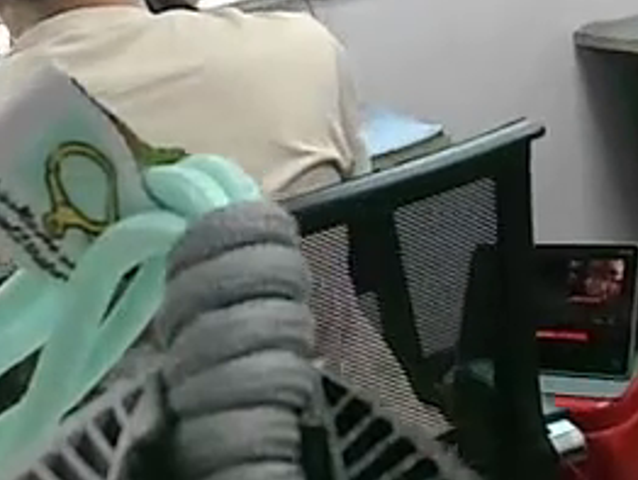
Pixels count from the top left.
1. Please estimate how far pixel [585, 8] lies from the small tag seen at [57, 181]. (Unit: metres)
2.423
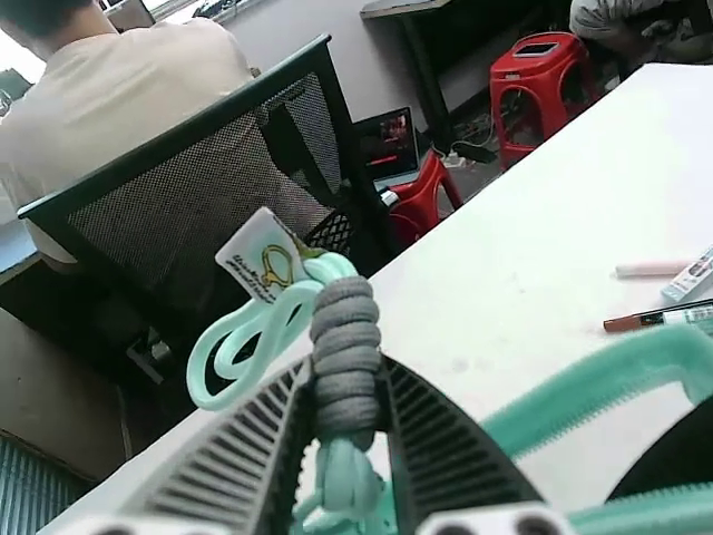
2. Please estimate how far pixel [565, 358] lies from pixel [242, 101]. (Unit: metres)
0.535
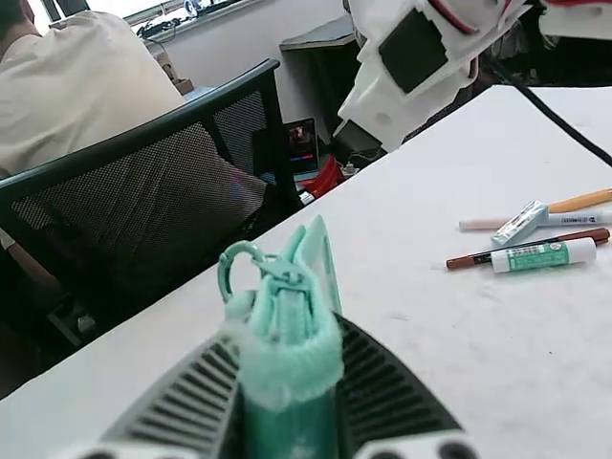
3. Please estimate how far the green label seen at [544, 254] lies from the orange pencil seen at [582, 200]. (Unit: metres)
0.088
